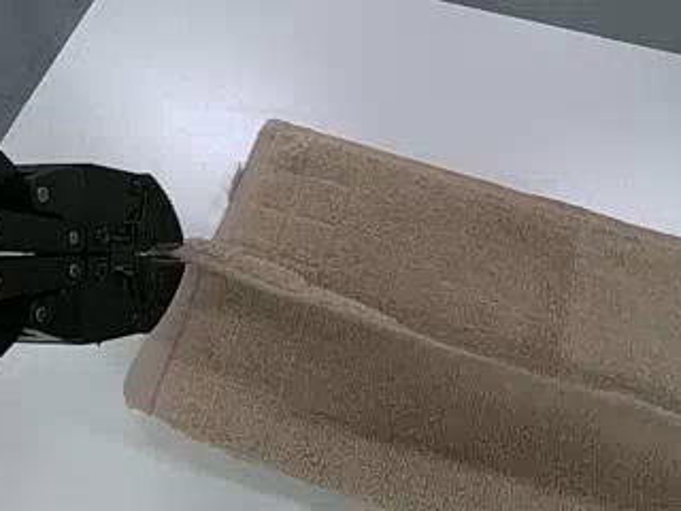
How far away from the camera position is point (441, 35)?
364mm

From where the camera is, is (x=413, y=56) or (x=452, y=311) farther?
(x=413, y=56)

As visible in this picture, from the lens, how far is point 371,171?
1.007ft

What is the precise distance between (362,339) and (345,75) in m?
0.20

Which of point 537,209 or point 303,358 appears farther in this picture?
point 537,209

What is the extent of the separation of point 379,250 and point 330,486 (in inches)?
5.29

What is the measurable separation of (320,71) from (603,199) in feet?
0.72

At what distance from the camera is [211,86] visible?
331 mm

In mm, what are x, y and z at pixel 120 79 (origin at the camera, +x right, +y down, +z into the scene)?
(-158, -126, 328)

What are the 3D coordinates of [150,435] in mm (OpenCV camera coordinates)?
(-99, 94, 238)

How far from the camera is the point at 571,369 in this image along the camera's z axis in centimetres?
26.5

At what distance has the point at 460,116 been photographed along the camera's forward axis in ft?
1.09

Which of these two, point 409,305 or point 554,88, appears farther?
point 554,88

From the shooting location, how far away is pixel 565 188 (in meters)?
0.32

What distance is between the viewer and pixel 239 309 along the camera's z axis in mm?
263

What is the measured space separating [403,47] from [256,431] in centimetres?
29.3

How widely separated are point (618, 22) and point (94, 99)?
1.84 metres

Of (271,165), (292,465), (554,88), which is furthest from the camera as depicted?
(554,88)

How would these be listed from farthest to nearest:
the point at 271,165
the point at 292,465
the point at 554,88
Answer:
the point at 554,88 > the point at 271,165 > the point at 292,465

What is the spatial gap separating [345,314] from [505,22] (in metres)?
0.28

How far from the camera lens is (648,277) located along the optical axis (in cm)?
29.1

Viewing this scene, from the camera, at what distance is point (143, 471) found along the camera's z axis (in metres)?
0.23

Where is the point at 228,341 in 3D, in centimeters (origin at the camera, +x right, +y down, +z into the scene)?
(-6.2, 4.8, 25.7)
